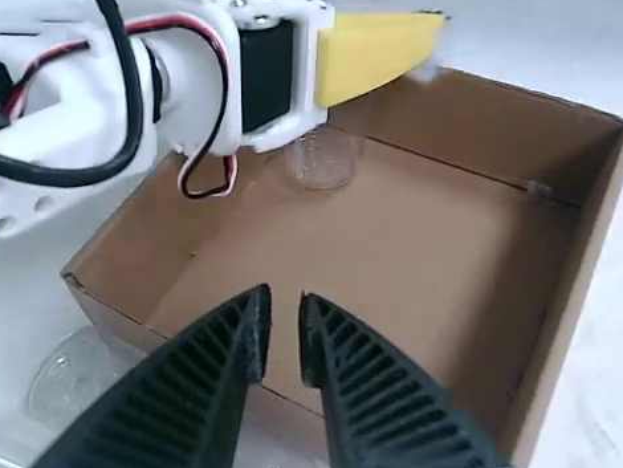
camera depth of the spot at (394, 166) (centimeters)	30
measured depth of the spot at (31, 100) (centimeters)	15
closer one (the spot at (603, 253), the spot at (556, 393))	spot at (556, 393)
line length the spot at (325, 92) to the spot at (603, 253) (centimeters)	15
